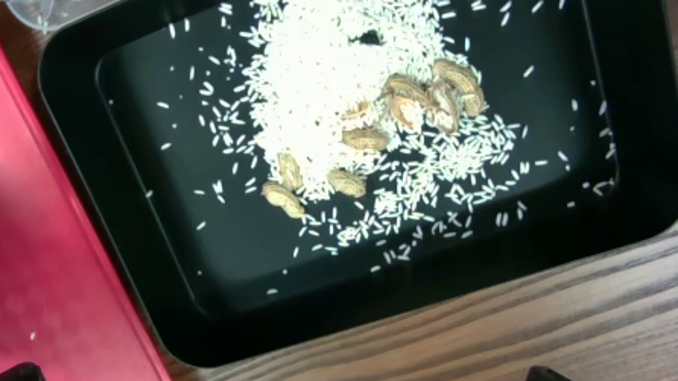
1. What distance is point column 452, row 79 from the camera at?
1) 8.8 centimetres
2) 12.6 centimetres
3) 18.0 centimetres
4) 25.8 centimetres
4
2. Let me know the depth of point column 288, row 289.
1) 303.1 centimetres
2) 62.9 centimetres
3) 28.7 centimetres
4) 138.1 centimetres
3
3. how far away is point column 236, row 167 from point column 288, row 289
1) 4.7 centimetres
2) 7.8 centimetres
2
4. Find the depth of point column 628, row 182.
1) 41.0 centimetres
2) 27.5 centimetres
2
